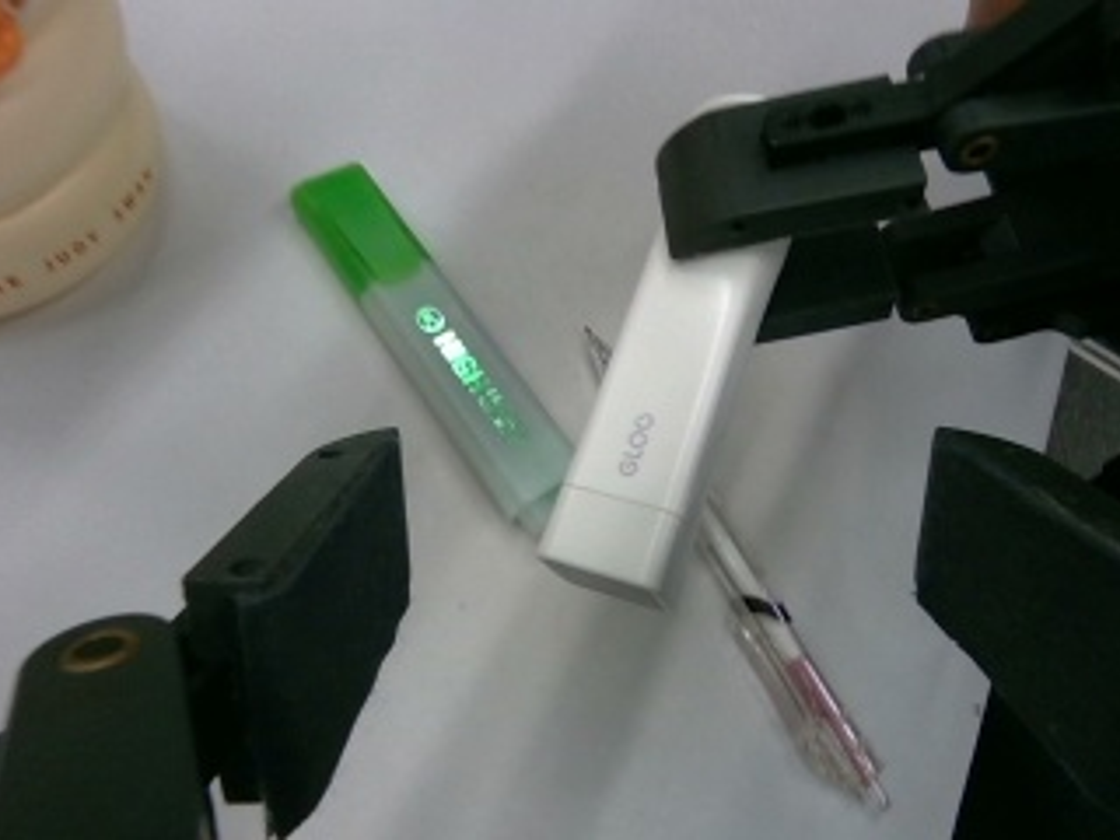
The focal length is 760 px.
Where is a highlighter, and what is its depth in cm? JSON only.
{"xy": [505, 435], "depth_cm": 19.9}
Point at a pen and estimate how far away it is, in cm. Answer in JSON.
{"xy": [827, 736], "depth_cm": 20.1}
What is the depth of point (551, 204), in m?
0.253
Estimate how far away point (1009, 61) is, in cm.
10.4
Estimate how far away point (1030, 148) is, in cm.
11.1
